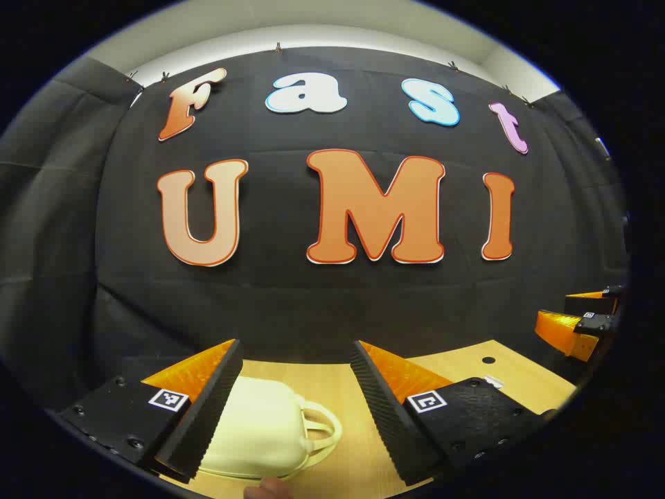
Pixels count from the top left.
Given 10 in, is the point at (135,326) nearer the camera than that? No
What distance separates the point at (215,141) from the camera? 20.8 in
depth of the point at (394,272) 24.5 in
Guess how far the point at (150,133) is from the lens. 19.6 in
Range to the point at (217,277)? 23.8 in
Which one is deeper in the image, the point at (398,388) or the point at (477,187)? The point at (477,187)
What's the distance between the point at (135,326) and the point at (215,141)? 32.0 in
